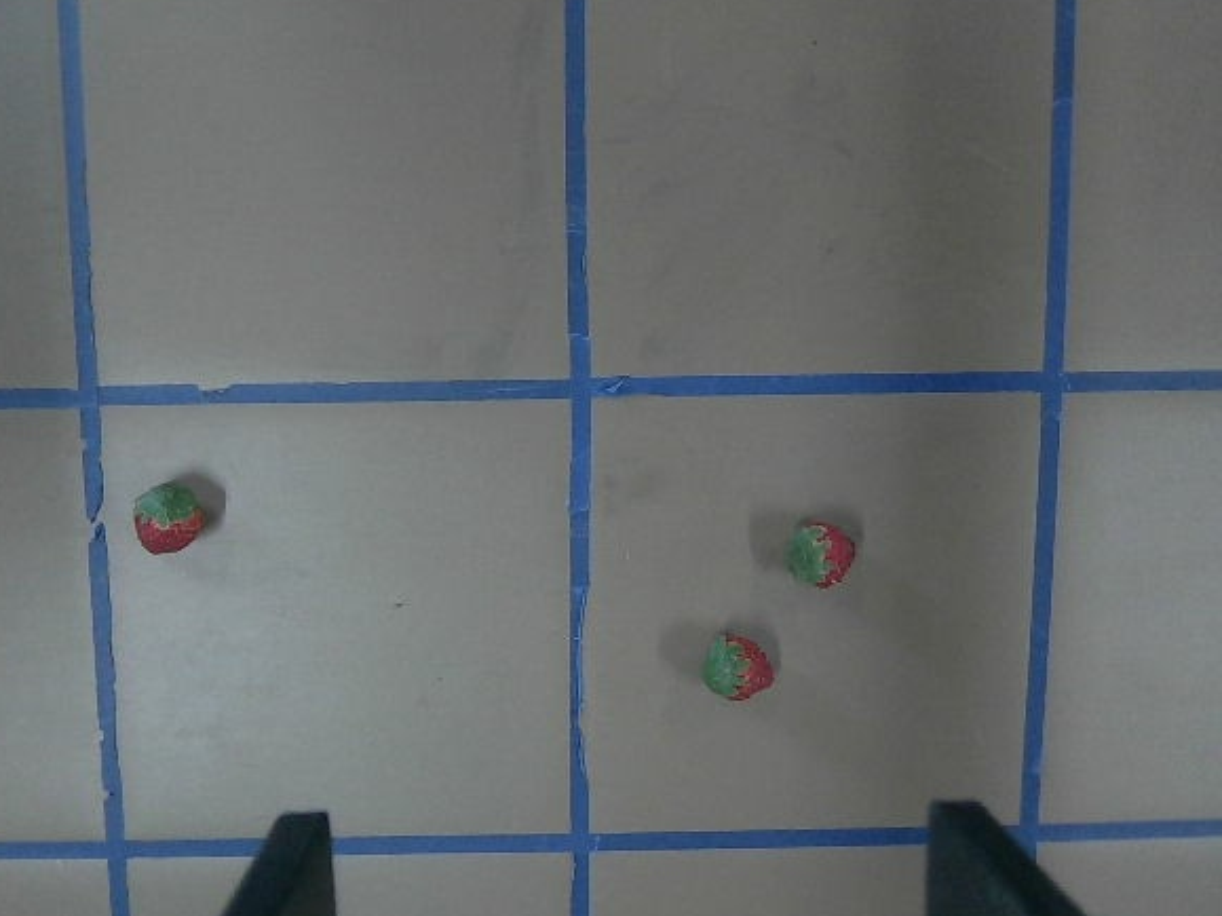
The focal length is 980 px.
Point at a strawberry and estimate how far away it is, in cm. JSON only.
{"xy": [169, 518], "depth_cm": 46.6}
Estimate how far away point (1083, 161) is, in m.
0.480
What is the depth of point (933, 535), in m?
0.503
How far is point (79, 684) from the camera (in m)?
0.505
